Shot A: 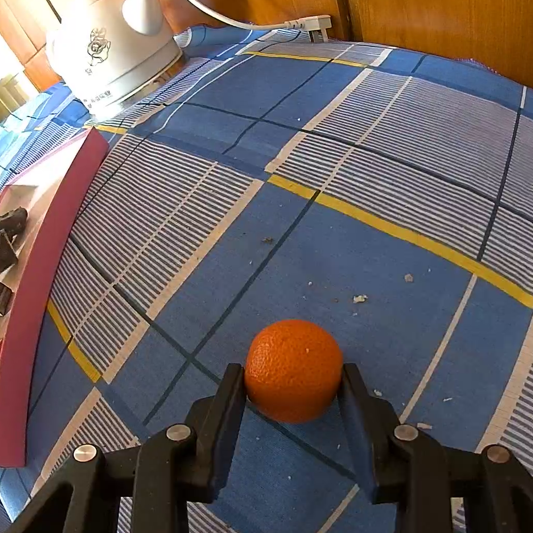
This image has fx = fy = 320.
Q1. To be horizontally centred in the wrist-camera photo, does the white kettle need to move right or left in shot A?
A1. Right

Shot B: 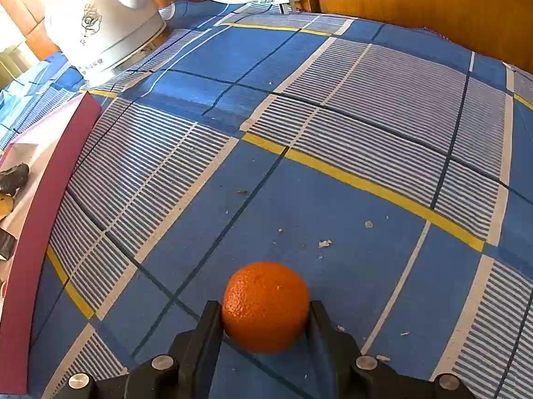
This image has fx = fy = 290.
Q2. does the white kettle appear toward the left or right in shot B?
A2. Left

